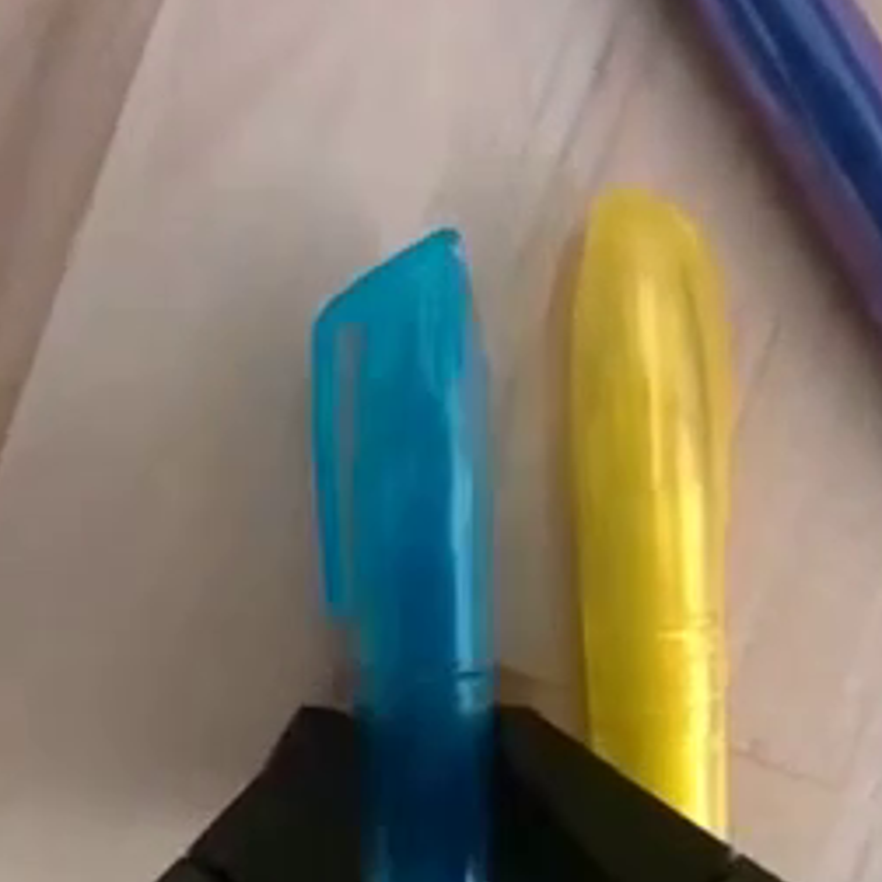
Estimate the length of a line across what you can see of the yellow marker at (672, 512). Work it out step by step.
Real size ≈ 1.1 cm
Endpoints: (575, 512), (726, 512)
Apparent size = 726 − 575 = 151 px
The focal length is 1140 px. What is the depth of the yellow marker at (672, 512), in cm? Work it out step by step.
Distance = focal length × real size ÷ apparent size = 1140 × 1.1 ÷ 151 = 8.3 cm
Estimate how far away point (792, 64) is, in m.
0.08
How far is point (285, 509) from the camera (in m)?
0.09
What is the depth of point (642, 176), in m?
0.09
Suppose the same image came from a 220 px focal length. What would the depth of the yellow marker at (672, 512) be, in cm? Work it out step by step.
Distance = focal length × real size ÷ apparent size = 220 × 1.1 ÷ 151 = 1.6 cm
